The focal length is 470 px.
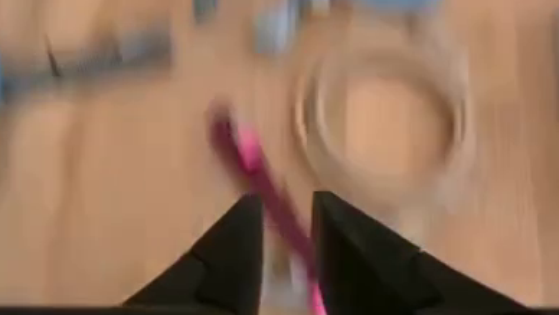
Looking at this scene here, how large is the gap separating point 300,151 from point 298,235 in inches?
2.59

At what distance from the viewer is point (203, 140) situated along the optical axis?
0.327 m

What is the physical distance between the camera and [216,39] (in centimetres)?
35.0

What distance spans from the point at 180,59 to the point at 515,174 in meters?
0.263

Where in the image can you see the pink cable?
(260, 186)

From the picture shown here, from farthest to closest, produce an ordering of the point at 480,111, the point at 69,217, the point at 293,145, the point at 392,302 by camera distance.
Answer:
1. the point at 480,111
2. the point at 293,145
3. the point at 69,217
4. the point at 392,302

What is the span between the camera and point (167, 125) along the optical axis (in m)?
0.326

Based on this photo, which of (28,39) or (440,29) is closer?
(28,39)

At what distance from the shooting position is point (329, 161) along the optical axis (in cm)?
33.7

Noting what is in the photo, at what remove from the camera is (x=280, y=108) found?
34.4cm

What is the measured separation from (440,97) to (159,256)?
24.0 cm

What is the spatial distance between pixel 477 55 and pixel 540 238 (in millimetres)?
146

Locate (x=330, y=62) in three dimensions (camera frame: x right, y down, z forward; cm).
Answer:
(3.8, -7.3, 35.9)

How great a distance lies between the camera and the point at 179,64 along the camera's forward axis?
34.0cm

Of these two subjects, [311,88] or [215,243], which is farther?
[311,88]

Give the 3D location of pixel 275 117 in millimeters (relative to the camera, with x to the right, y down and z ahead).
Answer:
(-3, -30, 342)

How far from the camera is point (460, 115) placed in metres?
0.349

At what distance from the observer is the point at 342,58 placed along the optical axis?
0.362 metres
